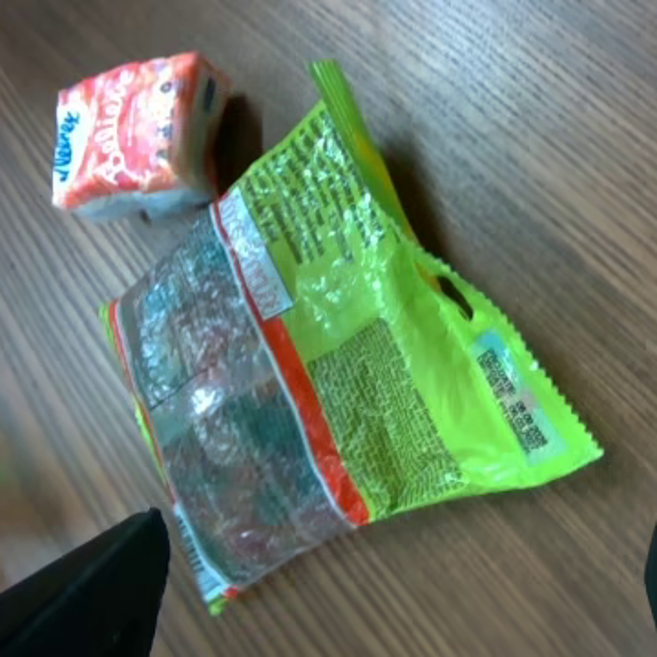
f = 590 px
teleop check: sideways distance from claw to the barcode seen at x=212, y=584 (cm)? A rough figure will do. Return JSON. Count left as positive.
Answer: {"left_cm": 7}
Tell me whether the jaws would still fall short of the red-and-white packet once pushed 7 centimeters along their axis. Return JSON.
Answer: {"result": true}
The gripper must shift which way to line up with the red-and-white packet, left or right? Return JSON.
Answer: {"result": "left"}
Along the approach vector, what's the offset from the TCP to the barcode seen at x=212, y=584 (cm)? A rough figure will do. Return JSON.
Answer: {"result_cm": 9}
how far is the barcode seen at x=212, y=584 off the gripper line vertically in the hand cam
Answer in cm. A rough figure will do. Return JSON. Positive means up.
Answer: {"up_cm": -11}
